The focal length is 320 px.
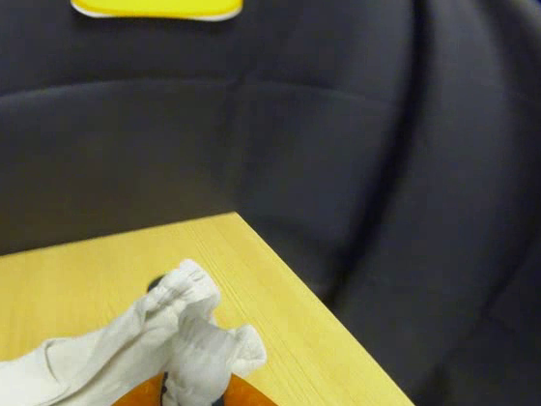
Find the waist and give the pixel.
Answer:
(199,348)

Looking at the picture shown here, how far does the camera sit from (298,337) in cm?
27.3

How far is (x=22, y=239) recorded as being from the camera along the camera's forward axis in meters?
0.307

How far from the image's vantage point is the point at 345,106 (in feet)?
1.310

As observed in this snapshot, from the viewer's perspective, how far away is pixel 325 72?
0.346 metres

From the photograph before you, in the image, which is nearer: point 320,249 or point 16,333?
point 16,333

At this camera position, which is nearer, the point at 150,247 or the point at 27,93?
the point at 27,93

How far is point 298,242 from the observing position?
0.541 m

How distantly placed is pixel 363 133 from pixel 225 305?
0.338 m

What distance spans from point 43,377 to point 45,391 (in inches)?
0.60

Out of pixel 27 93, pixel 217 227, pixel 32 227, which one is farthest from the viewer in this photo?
pixel 217 227

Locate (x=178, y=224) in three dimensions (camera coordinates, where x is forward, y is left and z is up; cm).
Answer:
(45.0, 13.9, -3.7)

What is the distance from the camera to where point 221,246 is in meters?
0.409

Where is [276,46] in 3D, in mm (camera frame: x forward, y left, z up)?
(296, -19, 189)

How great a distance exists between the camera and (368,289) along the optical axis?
1.558 ft

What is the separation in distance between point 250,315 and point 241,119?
0.250m

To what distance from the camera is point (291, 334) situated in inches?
10.87

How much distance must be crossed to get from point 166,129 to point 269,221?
0.869 feet
